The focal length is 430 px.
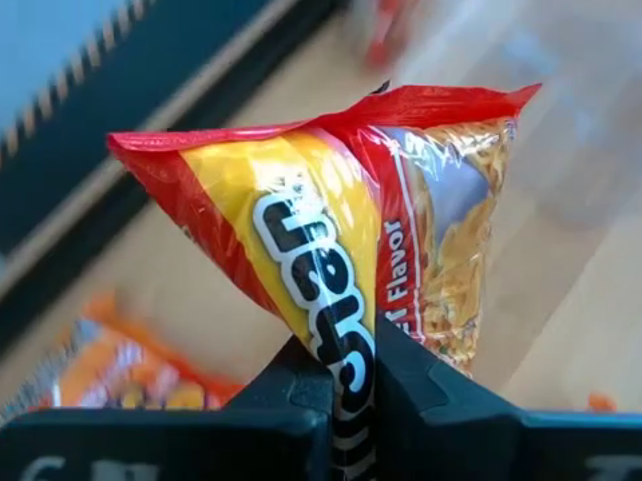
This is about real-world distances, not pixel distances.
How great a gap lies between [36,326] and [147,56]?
190 mm

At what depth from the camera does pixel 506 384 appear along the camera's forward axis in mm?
273

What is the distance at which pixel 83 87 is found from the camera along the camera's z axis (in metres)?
0.284

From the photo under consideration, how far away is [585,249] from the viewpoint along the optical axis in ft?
0.987

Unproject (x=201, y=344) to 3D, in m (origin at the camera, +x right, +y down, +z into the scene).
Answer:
(-0.072, 0.062, 0.255)

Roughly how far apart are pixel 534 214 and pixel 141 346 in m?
0.268

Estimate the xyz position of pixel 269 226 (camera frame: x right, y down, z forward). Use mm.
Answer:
(-9, -2, 75)

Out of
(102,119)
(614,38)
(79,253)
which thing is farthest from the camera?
(614,38)

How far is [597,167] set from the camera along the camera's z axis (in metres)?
0.316

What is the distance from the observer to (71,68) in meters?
0.287

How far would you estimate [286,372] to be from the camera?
69mm

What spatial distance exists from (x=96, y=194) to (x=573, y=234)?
31.1cm

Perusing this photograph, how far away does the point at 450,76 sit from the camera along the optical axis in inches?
12.50

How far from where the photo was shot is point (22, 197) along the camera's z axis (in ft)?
0.866

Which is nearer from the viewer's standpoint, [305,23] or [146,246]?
[146,246]

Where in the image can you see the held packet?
(363,241)

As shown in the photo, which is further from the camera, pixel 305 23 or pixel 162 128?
pixel 305 23

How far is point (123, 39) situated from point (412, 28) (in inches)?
8.16
